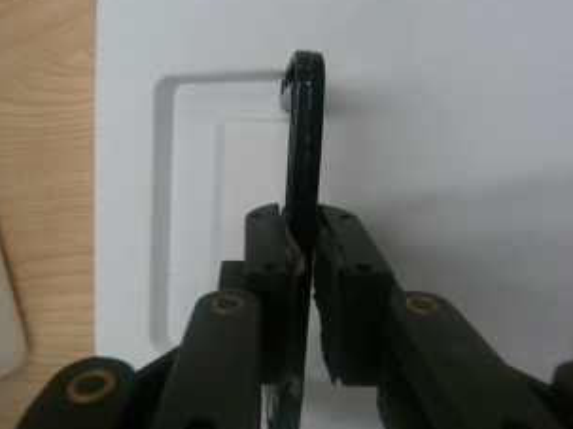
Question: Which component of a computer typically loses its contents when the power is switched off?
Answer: Random-access memory (RAM)

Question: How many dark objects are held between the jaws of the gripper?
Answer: One

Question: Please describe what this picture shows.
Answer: A black robotic gripper holds a thin, dark object upright above a white surface with a recessed area, with a light wood-grain surface visible on the left.

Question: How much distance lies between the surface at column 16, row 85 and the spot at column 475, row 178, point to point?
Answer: It comes to 24.0 cm.

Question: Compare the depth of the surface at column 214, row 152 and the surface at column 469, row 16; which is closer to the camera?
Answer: The surface at column 469, row 16 is nearer.

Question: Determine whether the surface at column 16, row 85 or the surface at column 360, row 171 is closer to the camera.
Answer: The surface at column 360, row 171 is nearer.

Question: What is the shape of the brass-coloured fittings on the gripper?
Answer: Round, like rings

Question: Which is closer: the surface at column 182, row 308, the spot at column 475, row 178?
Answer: The spot at column 475, row 178 is in front.

